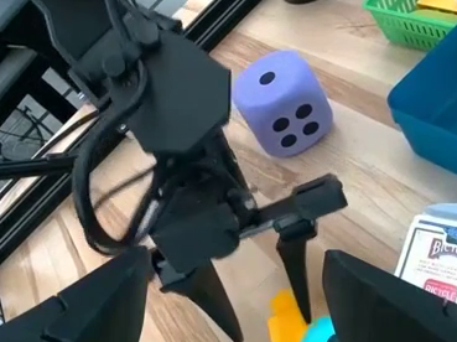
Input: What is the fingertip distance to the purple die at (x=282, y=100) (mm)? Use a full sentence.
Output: The distance separating the purple die at (x=282, y=100) from the fingertips is 300mm.
